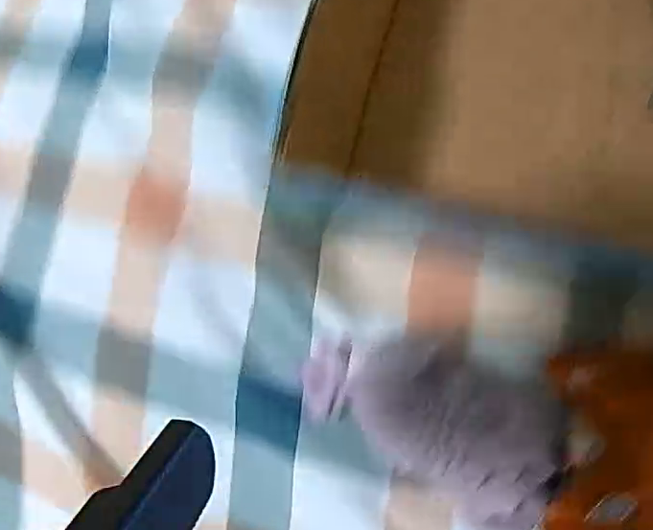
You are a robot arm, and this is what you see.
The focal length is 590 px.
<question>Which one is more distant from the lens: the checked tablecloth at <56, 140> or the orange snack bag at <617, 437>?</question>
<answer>checked tablecloth</answer>
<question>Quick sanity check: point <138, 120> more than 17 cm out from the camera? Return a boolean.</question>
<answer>true</answer>
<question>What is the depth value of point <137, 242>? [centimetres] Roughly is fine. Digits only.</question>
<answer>28</answer>
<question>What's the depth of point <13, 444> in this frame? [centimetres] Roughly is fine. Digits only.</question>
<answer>26</answer>
